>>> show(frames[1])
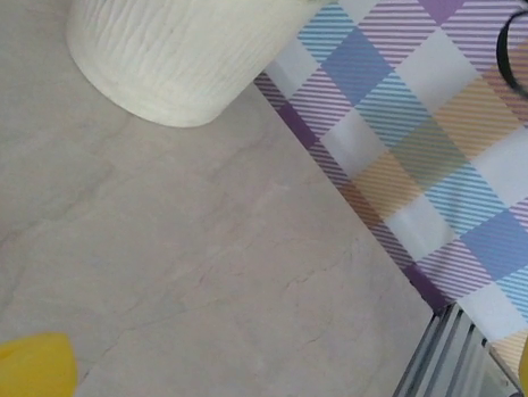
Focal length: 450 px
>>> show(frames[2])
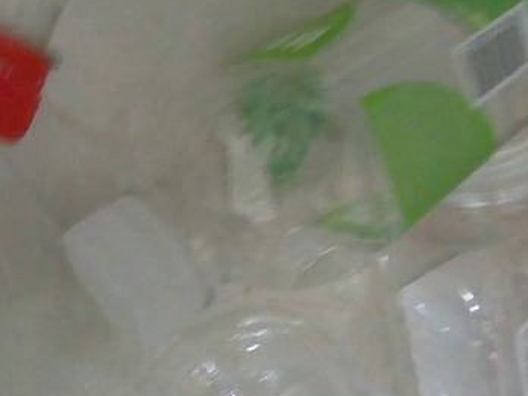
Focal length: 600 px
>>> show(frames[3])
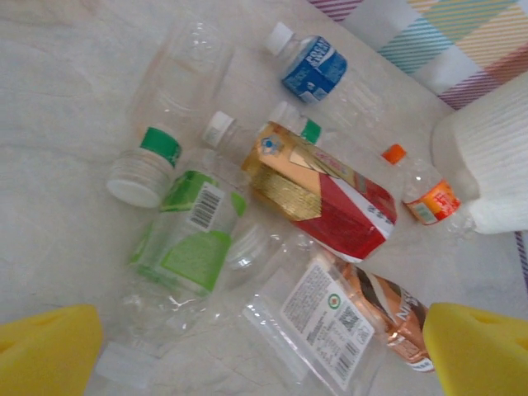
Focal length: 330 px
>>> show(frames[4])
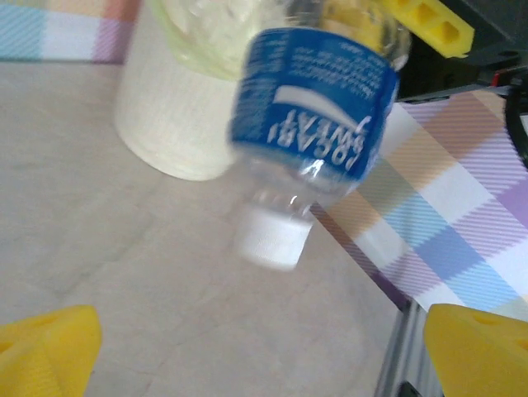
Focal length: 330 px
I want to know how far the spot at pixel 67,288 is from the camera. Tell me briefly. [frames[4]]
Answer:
Somewhere near 12.7 inches.
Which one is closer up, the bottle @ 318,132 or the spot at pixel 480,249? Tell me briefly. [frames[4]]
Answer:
The bottle @ 318,132.
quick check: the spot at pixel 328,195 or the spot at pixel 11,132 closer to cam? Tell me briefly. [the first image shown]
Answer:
The spot at pixel 11,132.
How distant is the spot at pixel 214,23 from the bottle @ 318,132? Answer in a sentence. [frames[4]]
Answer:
My estimate is 10.9 inches.
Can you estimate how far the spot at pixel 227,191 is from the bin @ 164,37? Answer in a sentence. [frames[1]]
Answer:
I'd say 7.5 inches.
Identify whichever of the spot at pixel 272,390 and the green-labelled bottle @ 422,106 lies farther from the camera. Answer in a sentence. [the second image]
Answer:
My answer is the spot at pixel 272,390.
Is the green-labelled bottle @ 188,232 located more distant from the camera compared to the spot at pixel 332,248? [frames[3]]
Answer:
No
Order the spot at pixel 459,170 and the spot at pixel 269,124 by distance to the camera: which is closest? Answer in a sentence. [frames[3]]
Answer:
The spot at pixel 269,124 is closest.
